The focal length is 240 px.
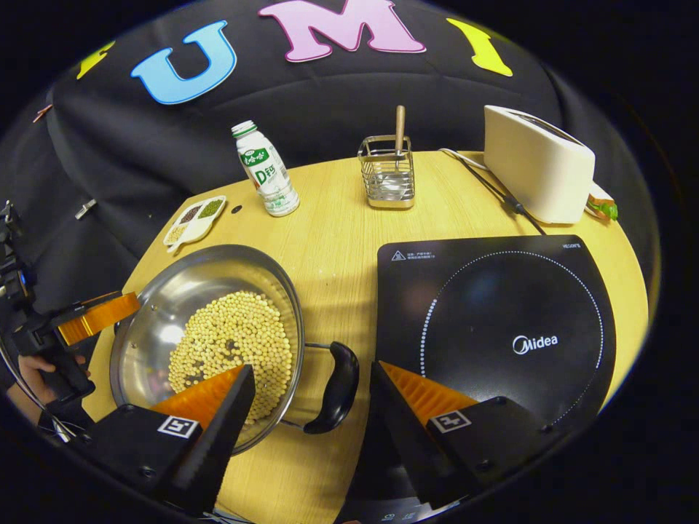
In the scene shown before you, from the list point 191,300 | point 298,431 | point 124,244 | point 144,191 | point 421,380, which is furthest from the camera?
point 124,244

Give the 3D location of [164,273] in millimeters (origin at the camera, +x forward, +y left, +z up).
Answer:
(255, 261, -17)

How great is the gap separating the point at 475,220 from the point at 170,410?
40.5 centimetres

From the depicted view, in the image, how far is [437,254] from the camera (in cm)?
22.5

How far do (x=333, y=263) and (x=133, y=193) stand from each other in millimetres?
842

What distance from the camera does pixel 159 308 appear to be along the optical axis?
24.6cm

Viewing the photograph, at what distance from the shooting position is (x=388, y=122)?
0.560 meters

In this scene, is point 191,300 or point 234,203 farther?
point 234,203

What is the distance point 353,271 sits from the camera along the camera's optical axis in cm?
30.2

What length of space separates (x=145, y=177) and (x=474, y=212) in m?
0.947

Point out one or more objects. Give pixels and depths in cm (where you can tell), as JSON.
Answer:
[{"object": "wire basket", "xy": [386, 178]}, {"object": "desk", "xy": [337, 217], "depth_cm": 38.6}, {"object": "black induction cooktop", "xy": [497, 320], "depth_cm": 16.4}, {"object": "white toaster", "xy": [537, 175]}, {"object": "bottle", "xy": [266, 171], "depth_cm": 34.3}]

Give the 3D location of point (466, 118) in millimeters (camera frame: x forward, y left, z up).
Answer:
(510, -380, 484)

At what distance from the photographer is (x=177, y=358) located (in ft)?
0.723

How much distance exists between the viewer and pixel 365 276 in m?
0.292

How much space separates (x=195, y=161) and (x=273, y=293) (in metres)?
0.657

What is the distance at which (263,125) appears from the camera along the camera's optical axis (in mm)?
549

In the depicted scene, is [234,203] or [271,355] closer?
[271,355]

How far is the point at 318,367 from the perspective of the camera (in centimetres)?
21.4
